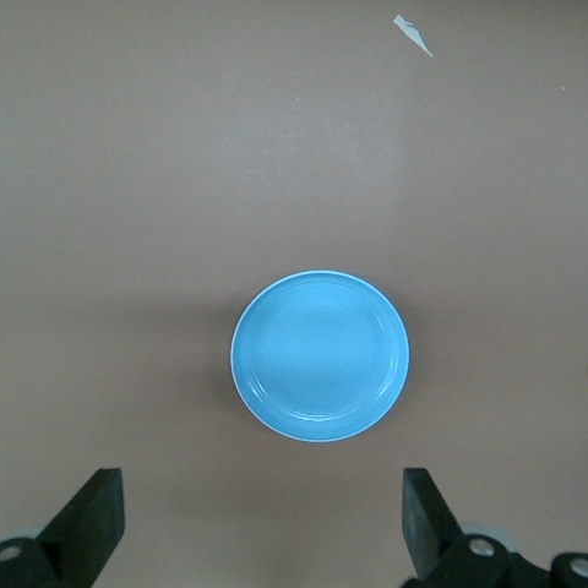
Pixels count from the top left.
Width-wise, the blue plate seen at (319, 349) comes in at 8 in.
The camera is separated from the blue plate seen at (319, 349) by 21 in.
